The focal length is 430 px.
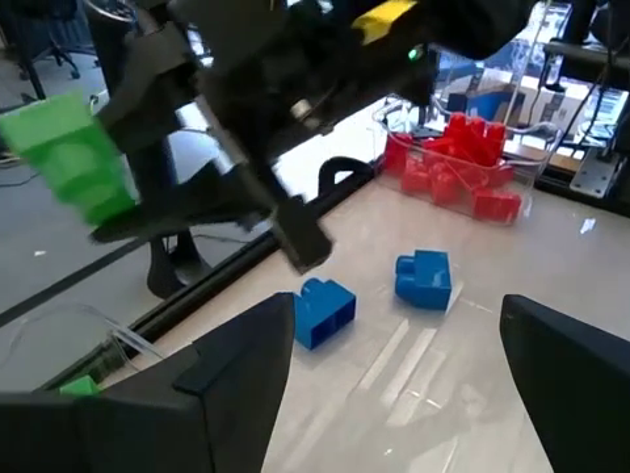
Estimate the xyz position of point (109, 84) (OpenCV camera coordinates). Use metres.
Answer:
(-0.586, -0.435, 1.267)

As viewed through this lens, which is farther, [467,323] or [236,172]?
[467,323]

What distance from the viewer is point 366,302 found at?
1.532 feet

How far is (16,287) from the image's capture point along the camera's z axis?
1767 millimetres

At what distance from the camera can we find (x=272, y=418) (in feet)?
0.302

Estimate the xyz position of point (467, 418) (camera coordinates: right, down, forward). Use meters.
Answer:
(0.131, 0.156, 0.352)

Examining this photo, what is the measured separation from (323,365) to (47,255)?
1920mm

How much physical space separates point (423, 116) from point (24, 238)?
1.991m

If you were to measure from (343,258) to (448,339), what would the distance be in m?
0.166

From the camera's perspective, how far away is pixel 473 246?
1.792 feet

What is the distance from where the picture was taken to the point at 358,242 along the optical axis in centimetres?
55.4

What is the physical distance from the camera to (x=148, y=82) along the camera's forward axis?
22.1cm

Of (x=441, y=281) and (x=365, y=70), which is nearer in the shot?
(x=365, y=70)

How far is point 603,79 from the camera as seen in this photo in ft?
2.701

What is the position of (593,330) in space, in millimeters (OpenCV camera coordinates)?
(54, 18, 77)

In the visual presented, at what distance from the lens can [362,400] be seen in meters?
0.371

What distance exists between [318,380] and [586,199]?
1.682 feet

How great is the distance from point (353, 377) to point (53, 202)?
2338mm

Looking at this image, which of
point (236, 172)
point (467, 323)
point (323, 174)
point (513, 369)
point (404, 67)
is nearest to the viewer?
point (513, 369)

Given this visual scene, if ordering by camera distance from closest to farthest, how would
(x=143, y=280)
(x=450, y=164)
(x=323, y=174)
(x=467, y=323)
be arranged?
(x=467, y=323) → (x=450, y=164) → (x=323, y=174) → (x=143, y=280)

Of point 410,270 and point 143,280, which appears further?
point 143,280

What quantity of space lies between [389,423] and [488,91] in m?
2.566

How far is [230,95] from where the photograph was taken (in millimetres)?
190
